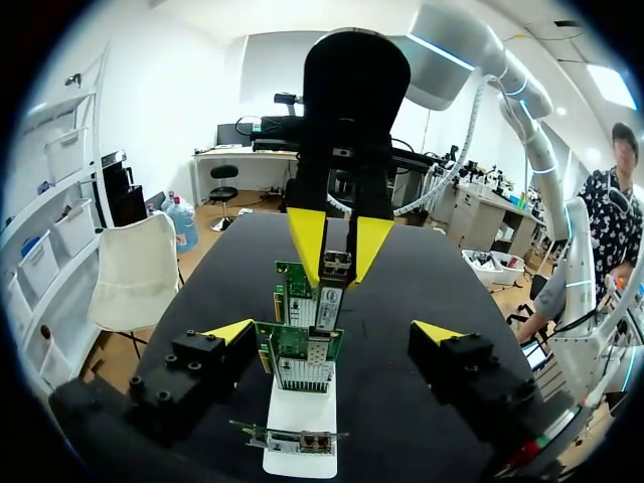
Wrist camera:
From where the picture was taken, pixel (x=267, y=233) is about 0.551 m away.
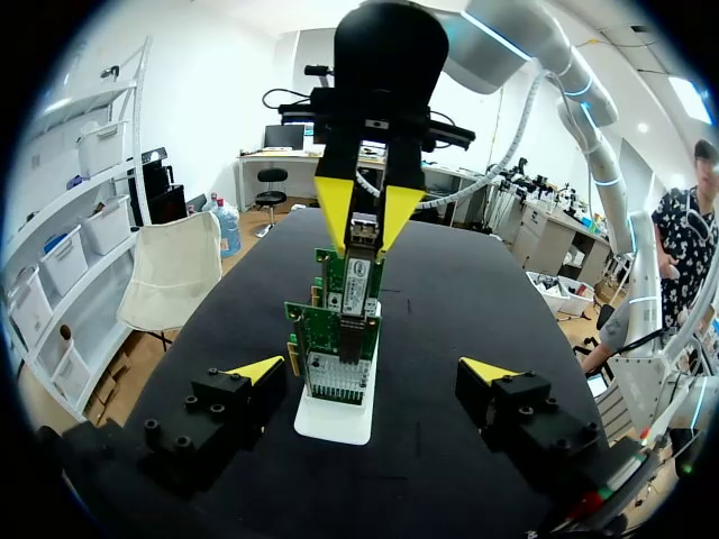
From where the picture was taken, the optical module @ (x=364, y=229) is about 0.127 m away.
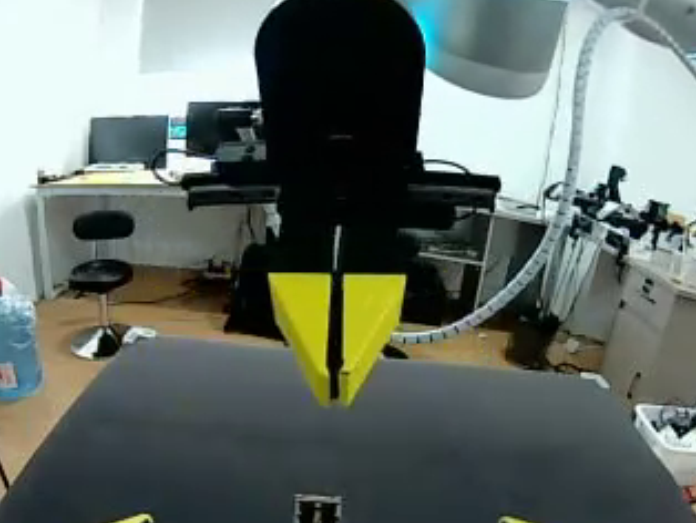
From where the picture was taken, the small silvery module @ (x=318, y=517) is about 0.128 m away.
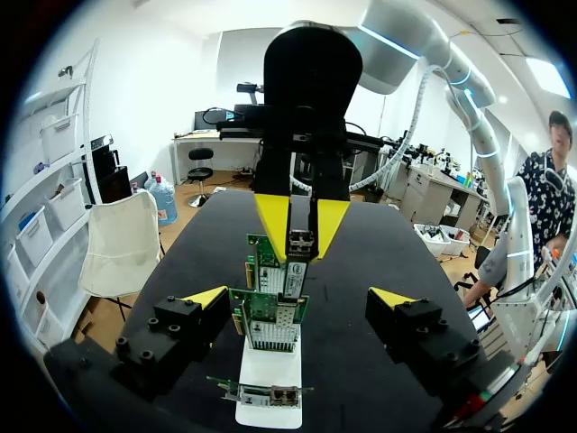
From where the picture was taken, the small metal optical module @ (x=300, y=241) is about 0.124 m away.
